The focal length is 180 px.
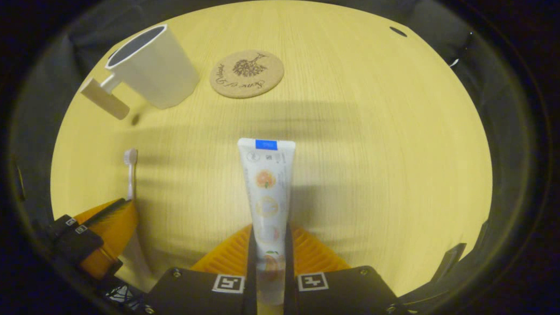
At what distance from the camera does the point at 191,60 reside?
20.1cm

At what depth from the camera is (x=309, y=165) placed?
6.27 inches

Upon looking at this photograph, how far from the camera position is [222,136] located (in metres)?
0.17

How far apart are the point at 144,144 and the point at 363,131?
254mm

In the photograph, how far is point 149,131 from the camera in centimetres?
16.7

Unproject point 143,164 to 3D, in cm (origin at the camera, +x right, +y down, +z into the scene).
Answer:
(-15.8, 0.8, 15.6)

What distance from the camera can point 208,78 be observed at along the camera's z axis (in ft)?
0.62

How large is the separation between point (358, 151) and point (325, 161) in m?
0.04

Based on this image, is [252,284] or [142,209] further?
[142,209]

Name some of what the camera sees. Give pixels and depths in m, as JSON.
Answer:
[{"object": "toothpaste", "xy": [267, 188], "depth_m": 0.102}]

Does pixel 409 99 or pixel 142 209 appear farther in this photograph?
pixel 409 99

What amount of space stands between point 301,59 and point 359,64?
86mm

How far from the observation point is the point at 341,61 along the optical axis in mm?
199

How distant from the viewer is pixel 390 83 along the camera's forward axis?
0.19m

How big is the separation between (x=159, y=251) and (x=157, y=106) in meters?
0.19

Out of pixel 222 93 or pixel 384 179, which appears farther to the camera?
pixel 222 93

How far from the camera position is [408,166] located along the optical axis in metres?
0.16

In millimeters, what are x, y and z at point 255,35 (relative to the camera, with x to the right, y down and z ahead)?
(-37, -231, 218)
